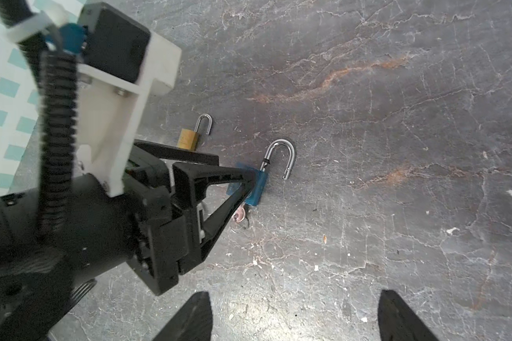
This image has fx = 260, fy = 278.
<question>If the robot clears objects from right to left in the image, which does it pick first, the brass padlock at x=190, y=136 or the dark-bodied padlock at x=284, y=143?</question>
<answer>The dark-bodied padlock.</answer>
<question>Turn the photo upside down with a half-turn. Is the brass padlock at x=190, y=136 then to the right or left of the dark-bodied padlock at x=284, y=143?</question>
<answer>Right.</answer>
